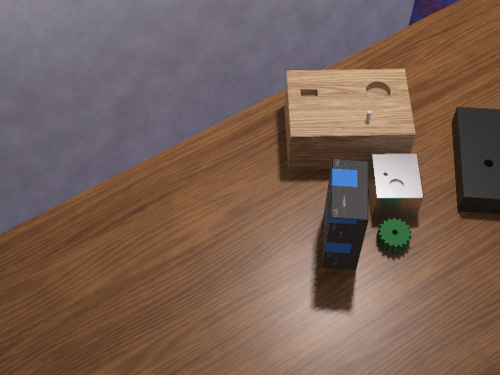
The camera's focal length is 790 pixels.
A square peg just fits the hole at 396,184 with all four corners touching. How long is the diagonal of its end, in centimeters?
1.7
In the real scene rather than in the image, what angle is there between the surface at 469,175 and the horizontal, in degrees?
0
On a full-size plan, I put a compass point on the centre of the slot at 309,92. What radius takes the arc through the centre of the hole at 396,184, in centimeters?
15.5
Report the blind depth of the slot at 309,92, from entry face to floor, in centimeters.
1.0
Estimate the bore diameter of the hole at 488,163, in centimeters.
1.1
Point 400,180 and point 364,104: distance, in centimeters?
10.5
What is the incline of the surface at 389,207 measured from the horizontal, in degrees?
90
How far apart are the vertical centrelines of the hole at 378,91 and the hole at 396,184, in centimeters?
12.2
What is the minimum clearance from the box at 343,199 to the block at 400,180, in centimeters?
1.8
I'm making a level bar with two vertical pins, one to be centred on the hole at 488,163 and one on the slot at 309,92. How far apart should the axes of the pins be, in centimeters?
23.1
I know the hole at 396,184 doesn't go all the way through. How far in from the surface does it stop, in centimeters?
0.4
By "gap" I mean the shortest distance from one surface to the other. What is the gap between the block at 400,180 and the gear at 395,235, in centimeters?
1.2
